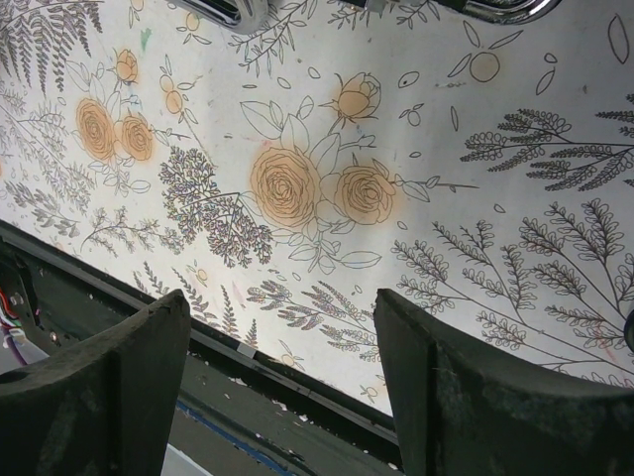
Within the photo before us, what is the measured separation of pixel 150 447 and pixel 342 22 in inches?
6.09

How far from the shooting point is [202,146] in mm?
222

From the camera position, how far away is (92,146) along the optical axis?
0.273 m

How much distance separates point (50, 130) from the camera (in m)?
0.293

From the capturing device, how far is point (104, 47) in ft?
0.766

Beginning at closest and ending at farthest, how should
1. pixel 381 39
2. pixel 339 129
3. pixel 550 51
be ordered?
pixel 550 51, pixel 381 39, pixel 339 129

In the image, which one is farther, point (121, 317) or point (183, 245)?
point (121, 317)

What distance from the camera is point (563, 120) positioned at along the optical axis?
0.458 feet

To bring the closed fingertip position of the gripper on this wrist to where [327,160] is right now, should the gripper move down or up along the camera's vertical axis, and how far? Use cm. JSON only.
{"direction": "up", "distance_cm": 5.4}

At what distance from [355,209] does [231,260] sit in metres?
0.088

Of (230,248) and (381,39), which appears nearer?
(381,39)

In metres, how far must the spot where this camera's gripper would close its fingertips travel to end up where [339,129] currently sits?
0.075

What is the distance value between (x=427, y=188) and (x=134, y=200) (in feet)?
0.625

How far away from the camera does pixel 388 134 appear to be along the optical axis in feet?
0.556

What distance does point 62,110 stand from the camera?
10.84 inches

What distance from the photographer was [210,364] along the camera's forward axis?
0.955 feet

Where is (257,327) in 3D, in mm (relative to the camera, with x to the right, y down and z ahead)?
(-36, 53, 252)

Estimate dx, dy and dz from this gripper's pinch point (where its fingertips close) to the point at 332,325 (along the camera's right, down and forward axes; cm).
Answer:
(2.0, 2.5, 7.2)

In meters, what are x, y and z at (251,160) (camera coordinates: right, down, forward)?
(-0.033, -0.038, 0.209)

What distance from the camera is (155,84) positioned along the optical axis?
0.224 m

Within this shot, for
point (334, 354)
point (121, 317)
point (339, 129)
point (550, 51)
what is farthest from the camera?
point (121, 317)

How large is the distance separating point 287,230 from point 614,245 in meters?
0.130

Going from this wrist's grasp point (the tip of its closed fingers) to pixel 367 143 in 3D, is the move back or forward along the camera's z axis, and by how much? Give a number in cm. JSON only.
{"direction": "forward", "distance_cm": 2.7}

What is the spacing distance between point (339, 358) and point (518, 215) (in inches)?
4.58

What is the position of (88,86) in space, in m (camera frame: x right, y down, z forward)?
(-0.140, -0.093, 0.253)

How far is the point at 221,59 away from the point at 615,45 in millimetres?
149

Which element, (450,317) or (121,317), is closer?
(450,317)
